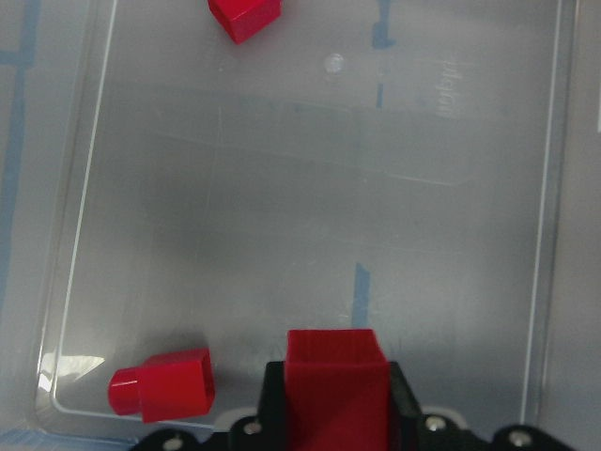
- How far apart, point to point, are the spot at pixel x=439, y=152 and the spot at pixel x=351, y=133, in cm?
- 6 cm
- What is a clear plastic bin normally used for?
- Storing or holding items
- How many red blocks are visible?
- Three
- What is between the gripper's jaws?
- A red block is between the gripper's jaws.
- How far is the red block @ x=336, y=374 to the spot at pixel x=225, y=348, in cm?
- 17 cm
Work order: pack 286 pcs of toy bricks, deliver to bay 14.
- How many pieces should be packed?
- The work order says to pack 286 pcs.
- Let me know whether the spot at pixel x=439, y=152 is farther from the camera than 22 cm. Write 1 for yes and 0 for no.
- 1
